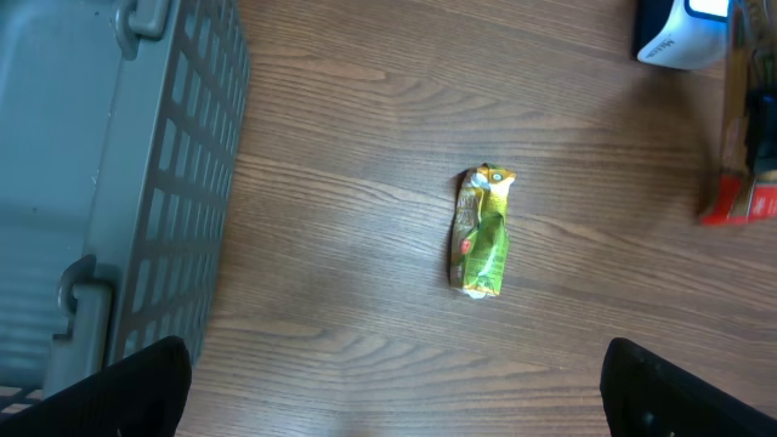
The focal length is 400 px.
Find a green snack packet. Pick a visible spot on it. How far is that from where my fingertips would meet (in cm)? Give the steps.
Where the fingertips would meet: pixel (387, 359), depth ≈ 9.5 cm
Green snack packet: pixel (482, 231), depth ≈ 39.2 cm
Ahead = object depth - fingertip depth = 39.2 - 9.5 = 29.7 cm
Right of the fingertips ≈ 9.2 cm
Down from the fingertips ≈ -2.2 cm
Total distance = √(ahead² + right² + down²) = √(29.7² + 9.2² + (-2.2)²) = 31.2 cm
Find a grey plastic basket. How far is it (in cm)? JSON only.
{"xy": [122, 182], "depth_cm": 17.0}
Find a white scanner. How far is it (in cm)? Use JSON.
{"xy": [680, 34], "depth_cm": 41.9}
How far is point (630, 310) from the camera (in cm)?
44.9
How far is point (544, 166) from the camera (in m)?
0.448
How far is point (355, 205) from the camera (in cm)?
42.2
